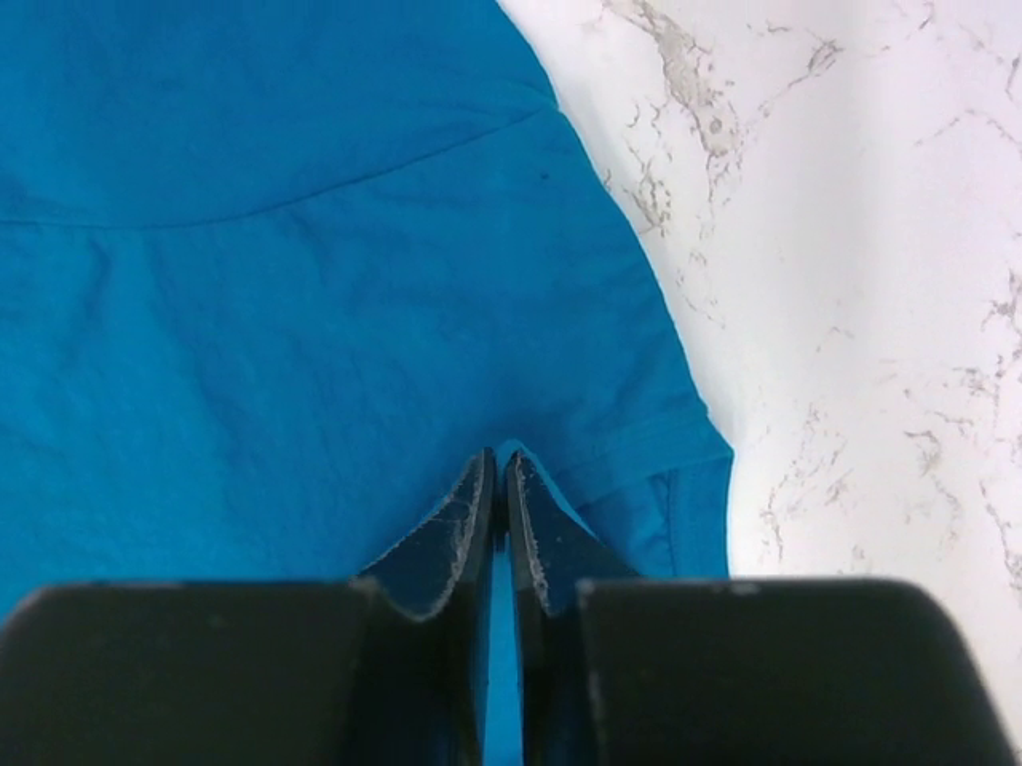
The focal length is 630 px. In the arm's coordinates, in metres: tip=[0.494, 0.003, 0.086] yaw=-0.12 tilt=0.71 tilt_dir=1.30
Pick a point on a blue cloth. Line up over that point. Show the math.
Blue cloth: at (321, 256)
Spot straight below the gripper: (477, 412)
Gap right in the picture ≈ -0.049 m
Gap up in the picture ≈ 0.054 m
Picture right, in the arm's axes = (cos(yaw), sin(yaw)) = (cos(-0.12), sin(-0.12)) = (0.993, -0.120)
Picture up, in the arm's axes = (-sin(yaw), cos(yaw)) = (0.120, 0.993)
Move = gap right × picture right + gap up × picture up = -0.049 × (0.993, -0.120) + 0.054 × (0.120, 0.993) = (-0.042, 0.060) m
New position = tip + move = (0.494, 0.003) + (-0.042, 0.060) = (0.452, 0.063) m
Length of the move = √((-0.042)² + 0.060²) = 0.073 m
Lined up to begin with (within 0.02 m)? 0.073 ≥ 0.02, so no
